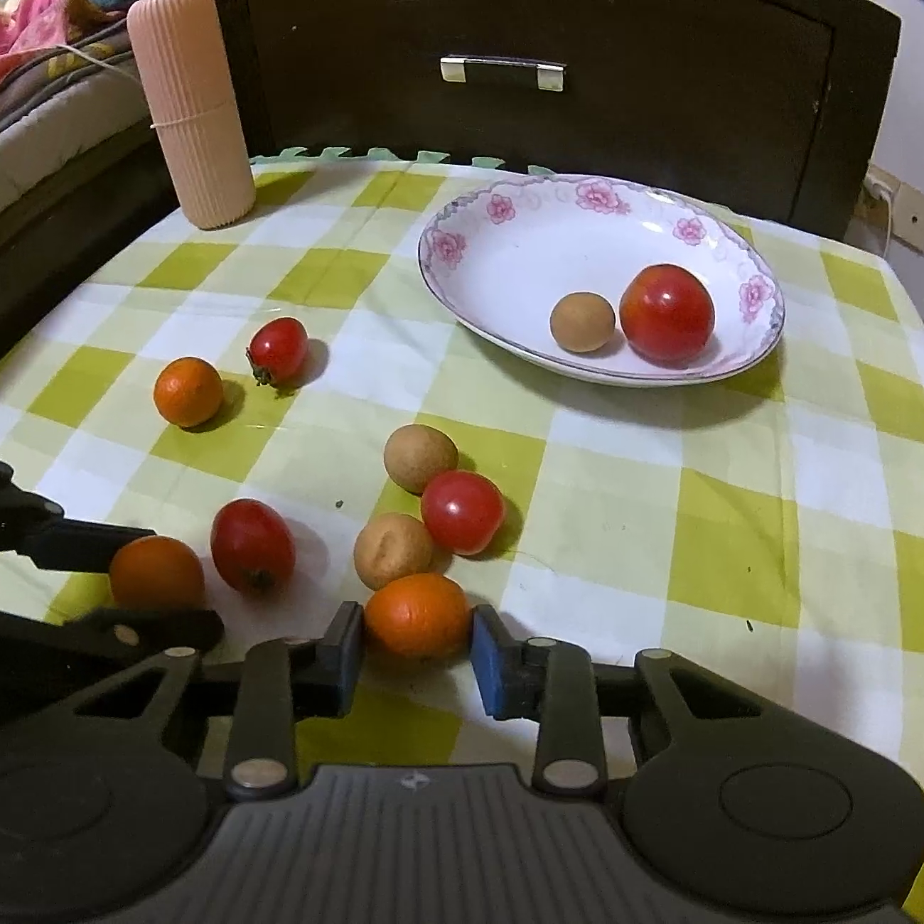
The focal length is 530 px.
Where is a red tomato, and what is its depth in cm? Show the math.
Pixel: (463, 505)
Opposite edges: (423, 492), (497, 529)
Apparent span = √((497 − 423)² + (529 − 492)²) = 83 px
Physical span ≈ 2.8 cm
Distance from the camera = focal length × physical span / apparent span = 530 × 2.8 / 83 = 17.9 cm
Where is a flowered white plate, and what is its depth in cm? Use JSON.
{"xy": [506, 248], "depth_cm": 27.1}
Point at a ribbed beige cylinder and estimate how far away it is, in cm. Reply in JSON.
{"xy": [194, 148], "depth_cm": 27.8}
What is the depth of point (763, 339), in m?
0.189
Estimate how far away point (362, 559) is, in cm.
17.1
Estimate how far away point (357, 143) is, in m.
0.390
